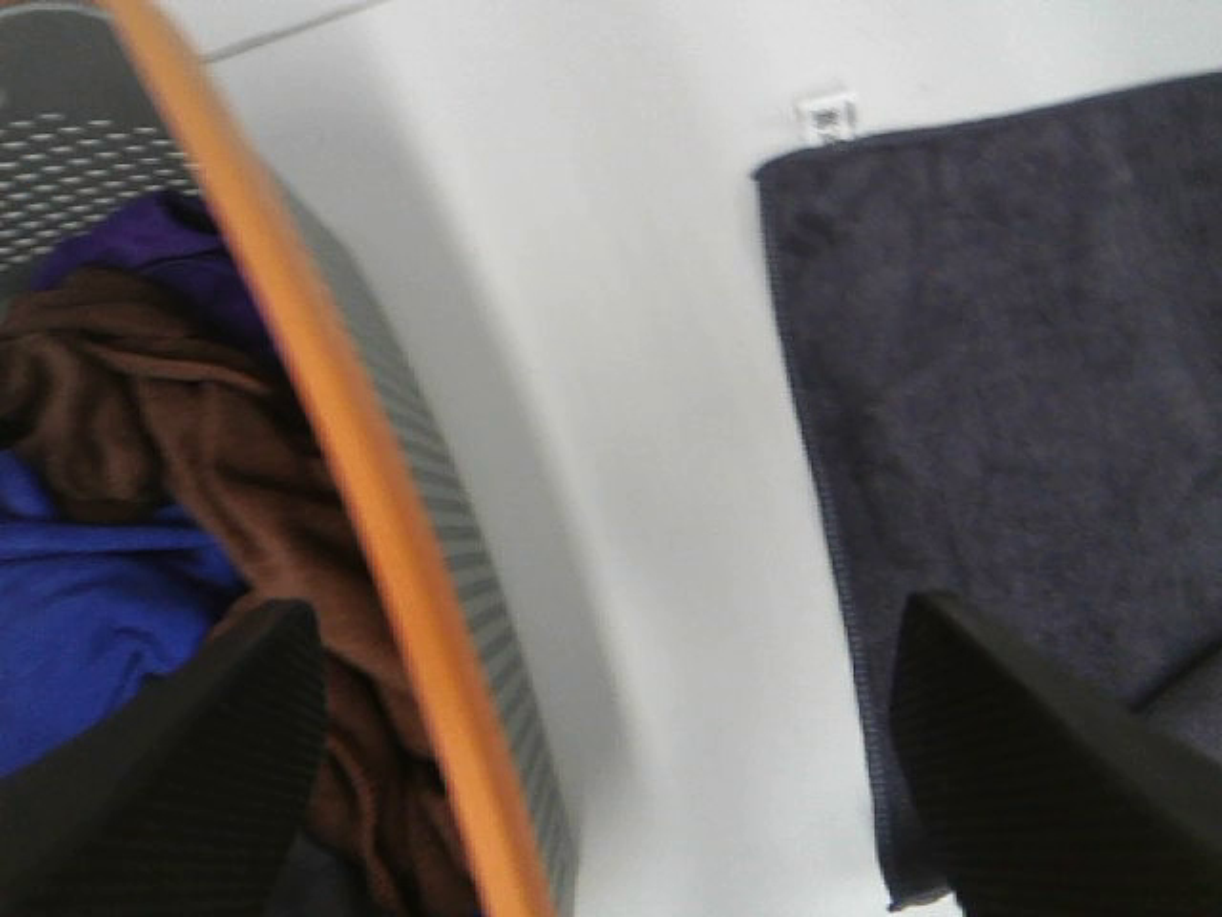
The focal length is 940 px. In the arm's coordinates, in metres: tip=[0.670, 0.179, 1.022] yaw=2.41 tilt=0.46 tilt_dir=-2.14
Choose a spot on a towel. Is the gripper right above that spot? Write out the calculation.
Towel: pixel (1012, 383)
Spot straight below the gripper: (643, 549)
Offset right in the picture ≈ 0.161 m
Offset up in the picture ≈ 0.076 m
Picture right, in the arm's axes = (cos(yaw), sin(yaw)) = (cos(2.41), sin(2.41)) = (-0.744, 0.668)
Picture up, in the arm's axes = (-sin(yaw), cos(yaw)) = (-0.668, -0.744)
Move = offset right × picture right + offset up × picture up = 0.161 × (-0.744, 0.668) + 0.076 × (-0.668, -0.744) = (-0.171, 0.051) m
Goal = tip + move = (0.670, 0.179) + (-0.171, 0.051) = (0.499, 0.230) m
Distance to move = √((-0.171)² + 0.051²) = 0.178 m
Lined up (within 0.02 m)? 0.178 ≥ 0.02, so no
